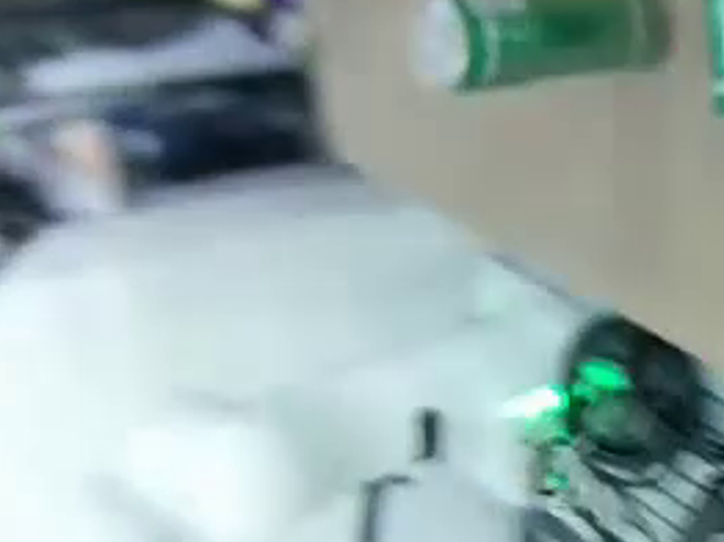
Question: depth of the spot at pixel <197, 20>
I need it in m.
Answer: 1.57m

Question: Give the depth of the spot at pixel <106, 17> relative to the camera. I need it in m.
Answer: 1.51m

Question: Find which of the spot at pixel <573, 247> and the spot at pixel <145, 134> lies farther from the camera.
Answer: the spot at pixel <145, 134>

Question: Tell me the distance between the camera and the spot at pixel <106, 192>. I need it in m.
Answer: 2.39m

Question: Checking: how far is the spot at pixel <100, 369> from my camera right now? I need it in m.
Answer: 1.46m

